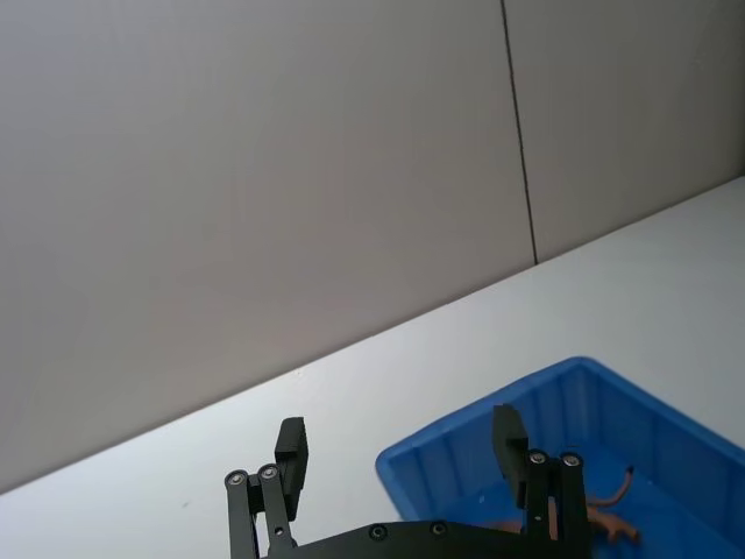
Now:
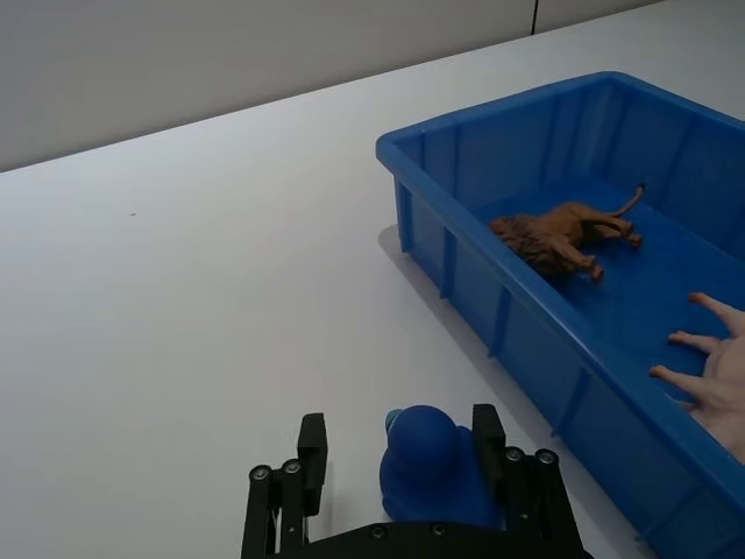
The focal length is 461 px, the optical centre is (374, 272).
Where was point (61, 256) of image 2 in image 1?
[126, 556]
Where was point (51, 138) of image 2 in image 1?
[133, 418]
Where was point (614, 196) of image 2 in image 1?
[613, 467]
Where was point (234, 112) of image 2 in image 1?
[280, 375]
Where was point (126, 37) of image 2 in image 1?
[194, 336]
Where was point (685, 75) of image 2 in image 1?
[678, 303]
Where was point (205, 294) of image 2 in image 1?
out of view
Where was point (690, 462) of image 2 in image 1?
on the gripper
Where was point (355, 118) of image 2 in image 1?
[380, 378]
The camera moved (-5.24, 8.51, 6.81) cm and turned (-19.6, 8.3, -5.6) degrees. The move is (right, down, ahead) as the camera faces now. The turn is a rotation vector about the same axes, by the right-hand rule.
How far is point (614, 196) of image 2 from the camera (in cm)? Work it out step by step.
In image 1: (613, 467)
Lens distortion: small
With the camera's turn undone = (613, 467) rotated by (19.6, -8.3, 5.6) degrees = (508, 309)
Shift in y = 309 - 196 = 113 px
Pixels from centre = 309 - 272 = 37 px
Depth = (focal length * move down - pixels from centre * move ahead) / shift = (461 * 8.51 - 37 * 6.81) / 113 = (3923.11 - 251.97) / 113 = 3671.14 / 113 = 32.5 cm
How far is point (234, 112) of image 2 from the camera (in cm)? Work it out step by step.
In image 1: (280, 375)
Lens distortion: small
With the camera's turn undone = (280, 375) rotated by (19.6, -8.3, 5.6) degrees = (207, 203)
Shift in y = 203 - 112 = 91 px
Pixels from centre = 203 - 272 = -69 px
Depth = (focal length * move down - pixels from centre * move ahead) / shift = (461 * 8.51 - (-69) * 6.81) / 91 = (3923.11 - (-469.89)) / 91 = 4393 / 91 = 48.3 cm
